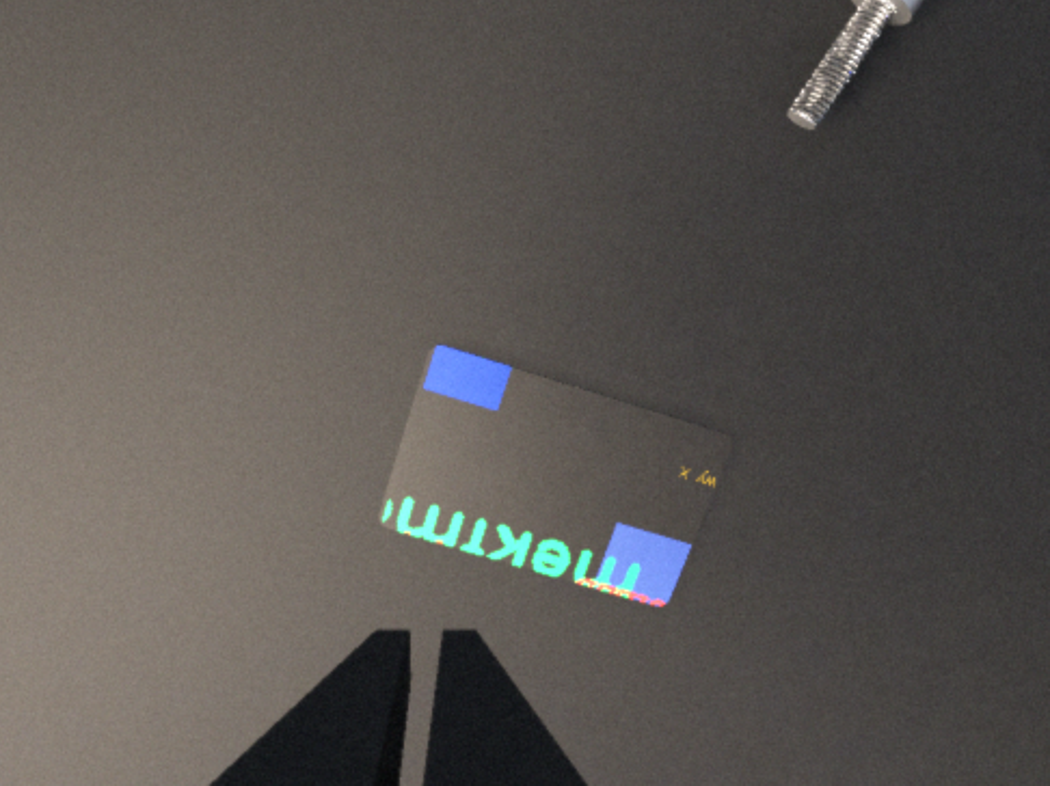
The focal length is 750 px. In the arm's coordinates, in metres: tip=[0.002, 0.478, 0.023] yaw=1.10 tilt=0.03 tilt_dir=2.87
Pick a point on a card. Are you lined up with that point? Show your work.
Card: pixel (552, 476)
Spot straight below the gripper: (447, 505)
Offset right in the image ≈ 0.029 m
Offset up in the image ≈ 0.009 m
Image right, in the arm's axes = (cos(yaw), sin(yaw)) = (cos(1.10), sin(1.10)) = (0.454, 0.891)
Image up, in the arm's axes = (-sin(yaw), cos(yaw)) = (-0.891, 0.454)
Move = offset right × image right + offset up × image up = 0.029 × (0.454, 0.891) + 0.009 × (-0.891, 0.454) = (0.005, 0.030) m
New position = tip + move = (0.002, 0.478) + (0.005, 0.030) = (0.007, 0.508) m
Distance to move = √(0.005² + 0.030²) = 0.030 m
Lined up (within 0.02 m)? 0.030 ≥ 0.02, so no
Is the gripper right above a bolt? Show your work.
Bolt: pixel (876, 7)
Spot straight below the gripper: (447, 505)
Offset right in the image ≈ 0.100 m
Offset up in the image ≈ 0.125 m
Image right, in the arm's axes = (cos(yaw), sin(yaw)) = (cos(1.10), sin(1.10)) = (0.454, 0.891)
Image up, in the arm's axes = (-sin(yaw), cos(yaw)) = (-0.891, 0.454)
Move = offset right × image right + offset up × image up = 0.100 × (0.454, 0.891) + 0.125 × (-0.891, 0.454) = (-0.066, 0.146) m
New position = tip + move = (0.002, 0.478) + (-0.066, 0.146) = (-0.064, 0.624) m
Distance to move = √((-0.066)² + 0.146²) = 0.160 m
Lined up (within 0.02 m)? 0.160 ≥ 0.02, so no
